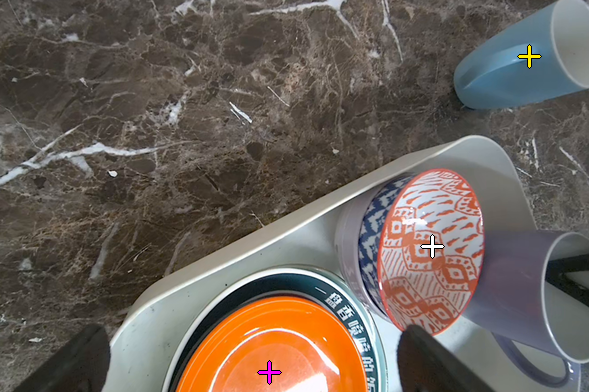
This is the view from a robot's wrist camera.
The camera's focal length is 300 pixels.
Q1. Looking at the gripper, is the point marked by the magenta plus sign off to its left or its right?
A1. Right

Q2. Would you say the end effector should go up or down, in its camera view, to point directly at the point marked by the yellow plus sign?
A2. Up

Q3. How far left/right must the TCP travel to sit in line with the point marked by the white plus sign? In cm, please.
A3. 16.3 centimetres right

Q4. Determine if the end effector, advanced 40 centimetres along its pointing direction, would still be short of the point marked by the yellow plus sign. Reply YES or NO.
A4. NO

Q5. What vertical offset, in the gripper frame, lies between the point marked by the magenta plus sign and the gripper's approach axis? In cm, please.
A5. 13.4 centimetres down

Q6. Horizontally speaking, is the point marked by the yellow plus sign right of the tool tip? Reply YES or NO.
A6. YES

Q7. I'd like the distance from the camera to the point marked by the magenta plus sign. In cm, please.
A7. 22.1 centimetres

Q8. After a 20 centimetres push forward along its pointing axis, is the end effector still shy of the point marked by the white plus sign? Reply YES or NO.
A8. NO

